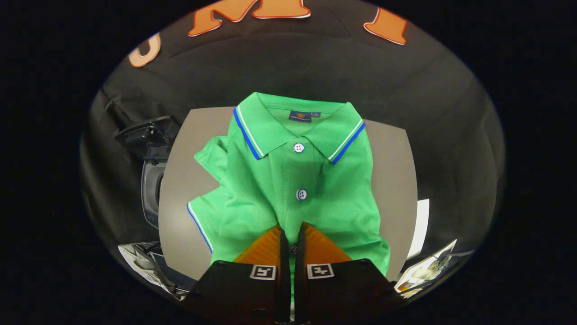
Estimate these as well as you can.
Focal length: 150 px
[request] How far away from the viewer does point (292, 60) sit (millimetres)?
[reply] 434 millimetres
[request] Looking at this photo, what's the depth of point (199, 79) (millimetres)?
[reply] 479 millimetres
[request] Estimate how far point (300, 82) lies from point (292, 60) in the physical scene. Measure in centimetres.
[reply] 13.8 centimetres
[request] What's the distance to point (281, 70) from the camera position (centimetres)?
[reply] 48.9 centimetres
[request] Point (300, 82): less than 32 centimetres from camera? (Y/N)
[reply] N
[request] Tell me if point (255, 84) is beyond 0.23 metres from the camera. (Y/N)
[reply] Y
